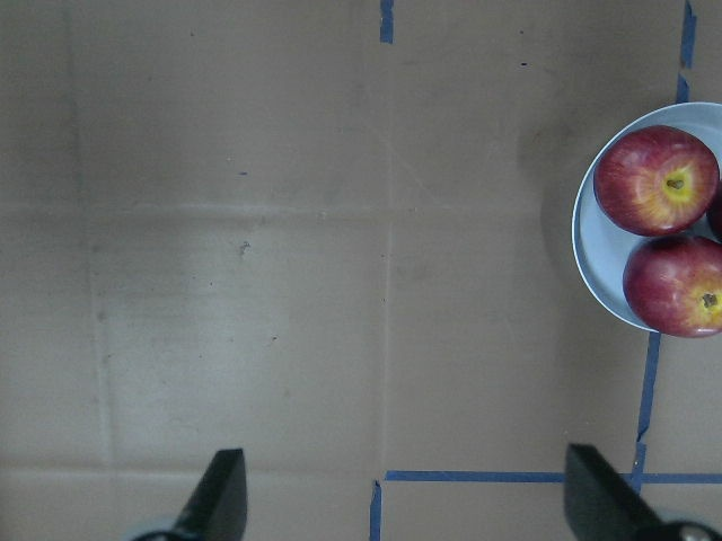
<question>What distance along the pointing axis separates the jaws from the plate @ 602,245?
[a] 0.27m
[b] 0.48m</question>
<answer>a</answer>
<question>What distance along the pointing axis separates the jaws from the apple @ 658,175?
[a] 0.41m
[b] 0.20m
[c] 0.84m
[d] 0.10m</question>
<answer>b</answer>
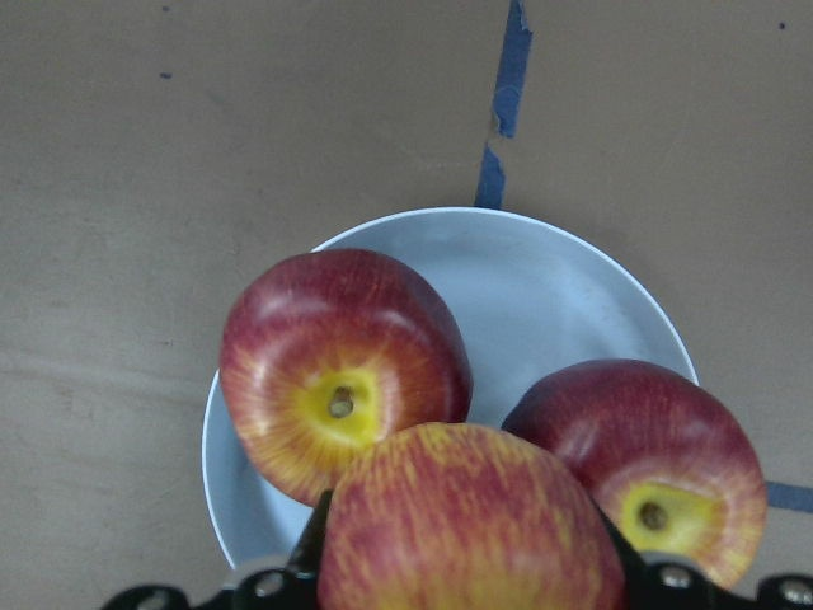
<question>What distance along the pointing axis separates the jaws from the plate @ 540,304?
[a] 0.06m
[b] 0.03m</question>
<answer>a</answer>
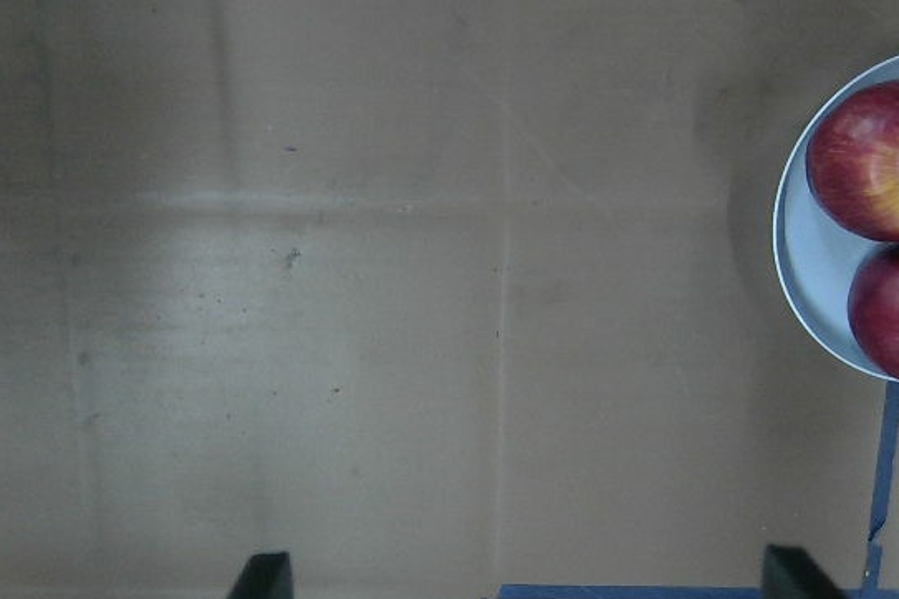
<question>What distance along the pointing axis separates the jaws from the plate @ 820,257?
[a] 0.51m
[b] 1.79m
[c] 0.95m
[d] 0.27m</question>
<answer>d</answer>
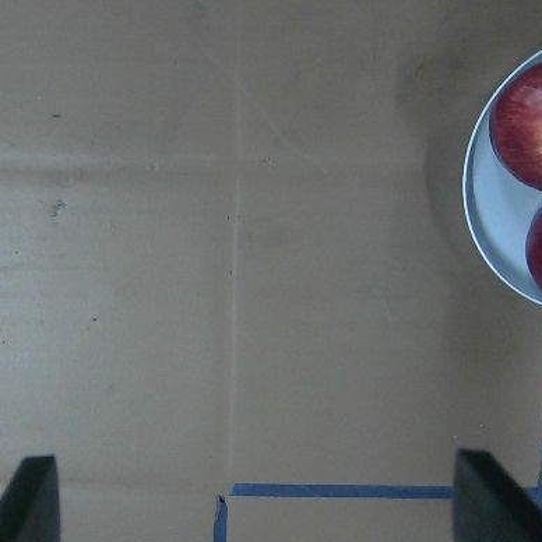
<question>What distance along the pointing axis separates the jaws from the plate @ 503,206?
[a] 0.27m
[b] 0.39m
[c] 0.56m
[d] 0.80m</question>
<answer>a</answer>
